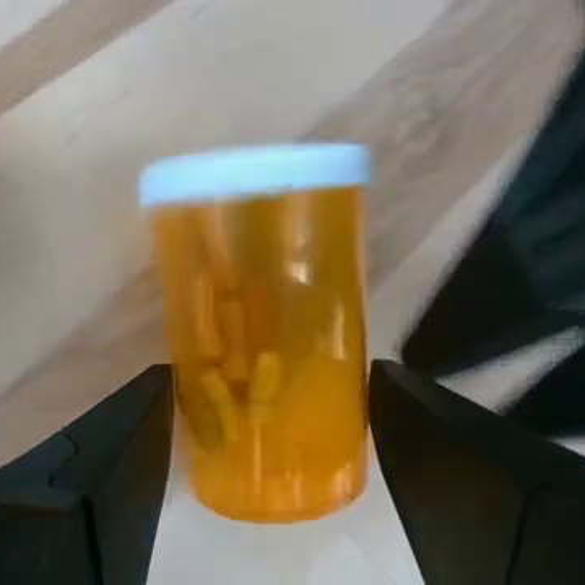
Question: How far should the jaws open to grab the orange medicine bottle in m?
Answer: Looks like 0.038 meters.

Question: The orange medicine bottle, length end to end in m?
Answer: I'd say 0.067 meters.

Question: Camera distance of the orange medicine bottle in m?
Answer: About 0.093 meters.

